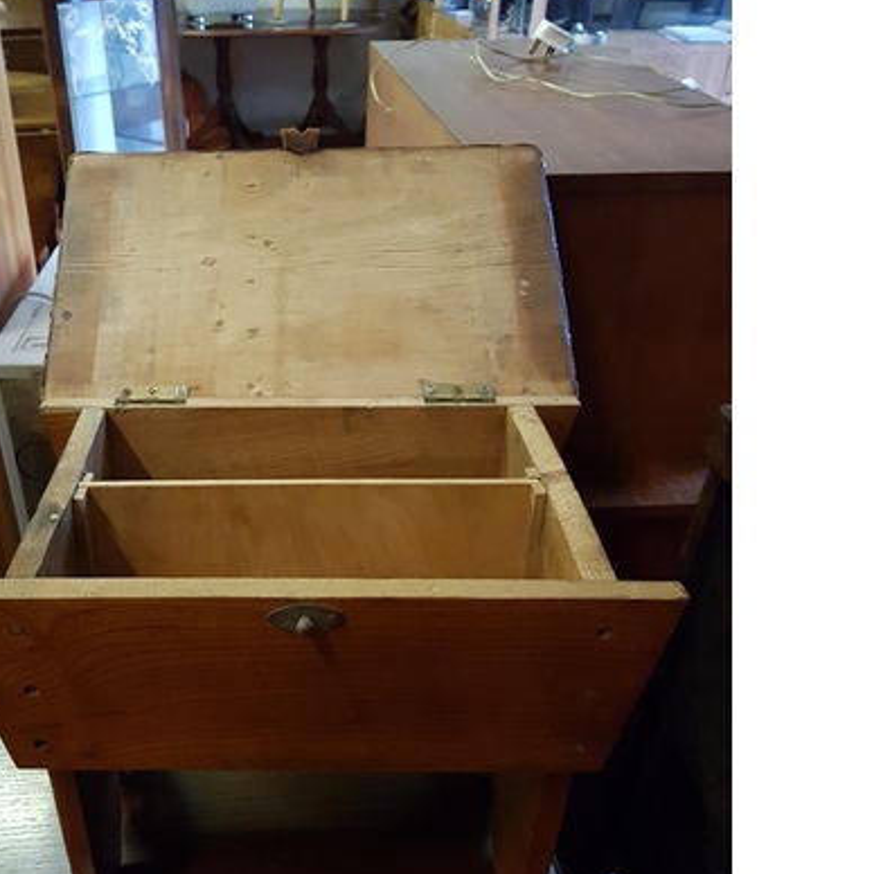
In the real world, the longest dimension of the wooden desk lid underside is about 354mm.
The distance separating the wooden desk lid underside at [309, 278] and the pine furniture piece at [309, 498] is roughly 185mm.
